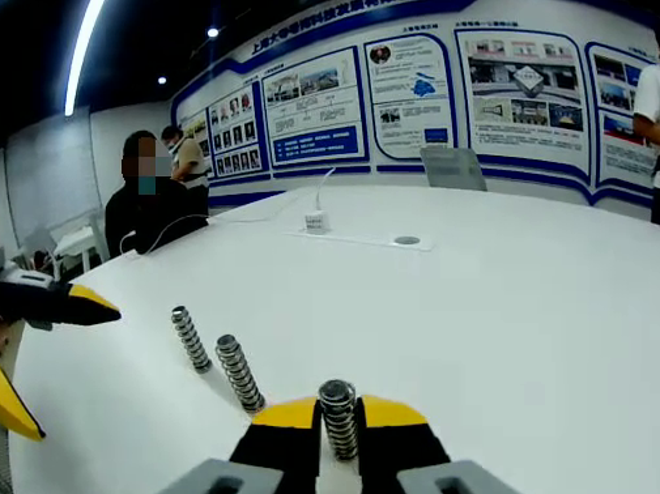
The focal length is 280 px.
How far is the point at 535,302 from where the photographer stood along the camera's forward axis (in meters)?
0.222

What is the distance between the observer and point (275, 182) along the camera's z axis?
3.033 m

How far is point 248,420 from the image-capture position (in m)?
0.147

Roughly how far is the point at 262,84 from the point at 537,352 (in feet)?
10.580

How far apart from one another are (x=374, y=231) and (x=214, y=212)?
4.016m

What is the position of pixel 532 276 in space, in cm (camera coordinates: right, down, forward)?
(24.9, 3.1, 27.0)

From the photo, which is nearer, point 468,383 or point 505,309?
point 468,383

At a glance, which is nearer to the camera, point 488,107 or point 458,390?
point 458,390

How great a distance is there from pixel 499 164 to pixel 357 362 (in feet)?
6.675

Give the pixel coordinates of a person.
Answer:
[147, 200]

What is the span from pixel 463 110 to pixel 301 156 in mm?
1616

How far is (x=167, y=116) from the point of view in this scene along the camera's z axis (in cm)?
391.0

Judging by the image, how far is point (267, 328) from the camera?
0.812 ft

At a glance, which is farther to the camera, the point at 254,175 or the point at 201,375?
the point at 254,175

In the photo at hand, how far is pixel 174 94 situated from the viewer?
3645 millimetres

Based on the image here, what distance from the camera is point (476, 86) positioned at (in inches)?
60.36

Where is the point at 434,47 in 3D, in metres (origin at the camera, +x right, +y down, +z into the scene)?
(0.763, -1.538, 1.572)

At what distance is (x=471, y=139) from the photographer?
5.658 ft
